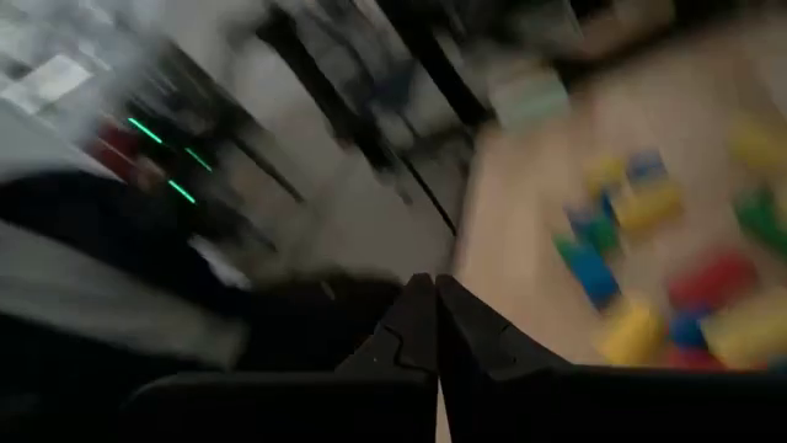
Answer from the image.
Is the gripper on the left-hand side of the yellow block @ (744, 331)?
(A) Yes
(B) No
(A)
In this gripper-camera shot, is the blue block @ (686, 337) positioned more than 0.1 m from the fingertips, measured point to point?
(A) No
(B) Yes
(B)
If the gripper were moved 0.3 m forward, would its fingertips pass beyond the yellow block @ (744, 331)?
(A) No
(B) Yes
(B)
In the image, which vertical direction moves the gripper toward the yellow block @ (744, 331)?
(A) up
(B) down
(B)
